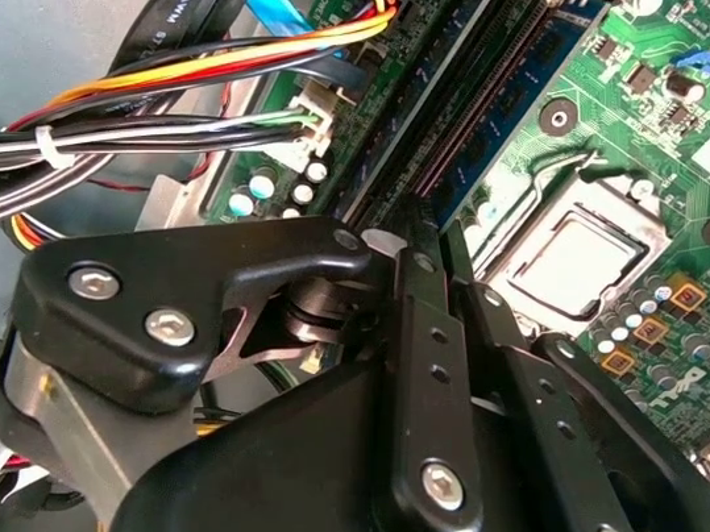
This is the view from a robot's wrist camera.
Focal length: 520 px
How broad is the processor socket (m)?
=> 0.055 meters
